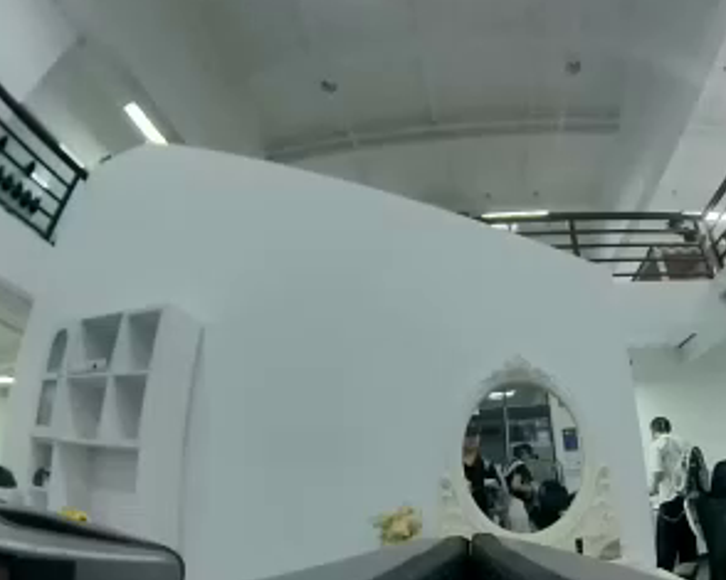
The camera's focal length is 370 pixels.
Q1. Depth-wise, point (270, 225) or point (576, 378): which comes first?
1) point (270, 225) 2) point (576, 378)
A1. 2

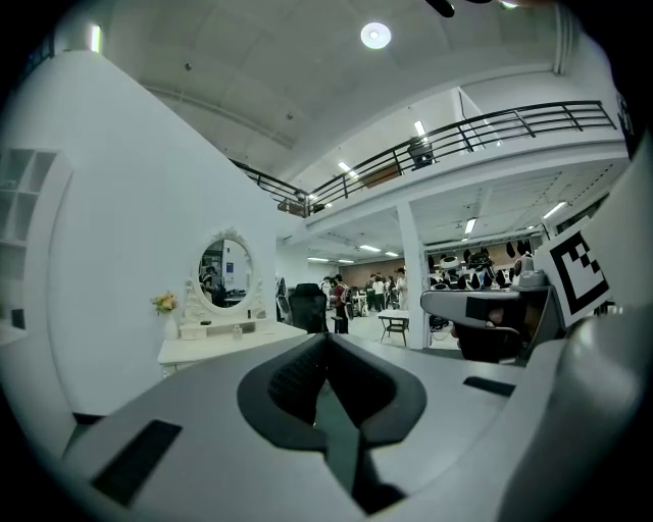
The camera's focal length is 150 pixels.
Q2. Depth-wise, point (202, 259) or point (296, 149): which comes first?
1) point (202, 259) 2) point (296, 149)
A2. 1

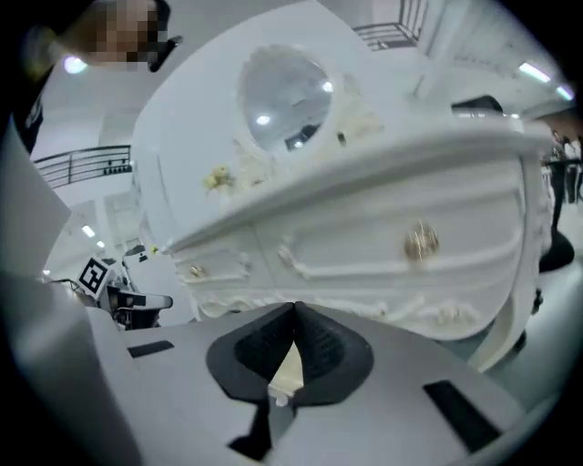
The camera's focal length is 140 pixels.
Q3. Depth-wise, point (338, 214) or point (388, 157): which comes first?
1) point (338, 214) 2) point (388, 157)
A3. 2

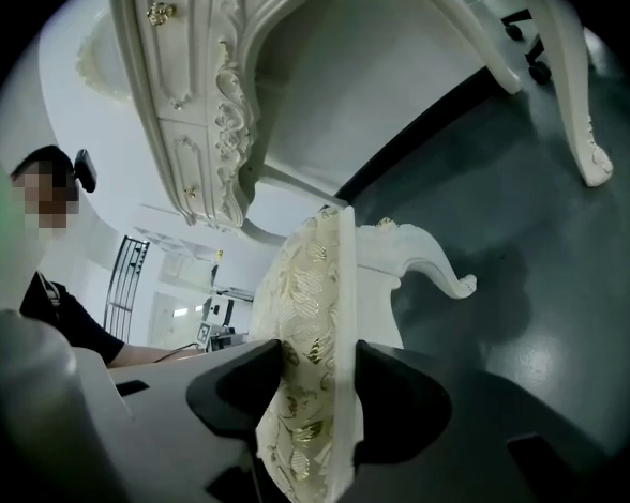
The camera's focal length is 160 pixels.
Q4. Depth-wise, point (370, 183) or point (274, 217): which comes first?
1) point (274, 217) 2) point (370, 183)
A4. 2

